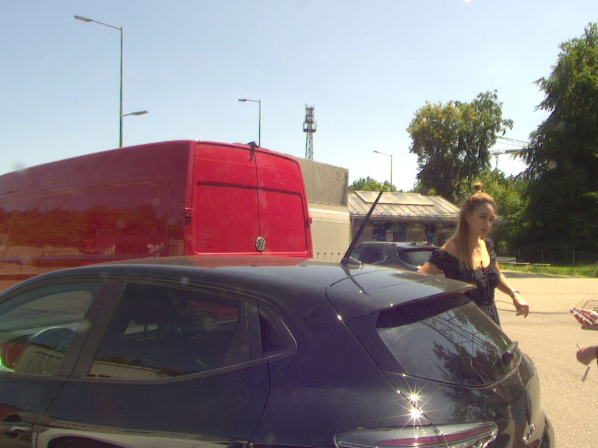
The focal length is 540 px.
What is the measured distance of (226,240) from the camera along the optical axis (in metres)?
5.27

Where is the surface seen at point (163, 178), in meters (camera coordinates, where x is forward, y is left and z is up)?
(5.28, 1.28, 0.41)

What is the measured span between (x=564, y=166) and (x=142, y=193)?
54.1m

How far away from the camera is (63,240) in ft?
20.9

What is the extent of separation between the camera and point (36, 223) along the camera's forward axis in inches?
271

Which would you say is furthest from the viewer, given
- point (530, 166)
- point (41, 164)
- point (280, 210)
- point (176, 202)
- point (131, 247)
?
point (530, 166)

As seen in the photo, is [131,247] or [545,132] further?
[545,132]

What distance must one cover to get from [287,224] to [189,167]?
130 centimetres

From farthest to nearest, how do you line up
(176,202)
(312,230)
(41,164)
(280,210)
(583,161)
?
(583,161) > (41,164) > (312,230) > (280,210) > (176,202)

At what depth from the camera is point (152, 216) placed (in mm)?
5313

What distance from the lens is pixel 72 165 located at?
21.3ft

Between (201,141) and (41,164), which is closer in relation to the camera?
(201,141)

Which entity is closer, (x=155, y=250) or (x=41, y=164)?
(x=155, y=250)

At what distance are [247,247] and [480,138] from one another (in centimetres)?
6373

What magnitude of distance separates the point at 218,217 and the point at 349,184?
4723 mm

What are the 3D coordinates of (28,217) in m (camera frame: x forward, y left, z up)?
(7.02, 3.33, 0.07)

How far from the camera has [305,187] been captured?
6314mm

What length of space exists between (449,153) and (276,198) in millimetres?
61642

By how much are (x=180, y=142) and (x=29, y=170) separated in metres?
3.05

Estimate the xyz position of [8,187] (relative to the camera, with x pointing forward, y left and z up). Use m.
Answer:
(7.58, 3.83, 0.46)

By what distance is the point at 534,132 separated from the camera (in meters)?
54.3

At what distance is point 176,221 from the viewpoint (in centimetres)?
510

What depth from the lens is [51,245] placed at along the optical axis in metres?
6.57
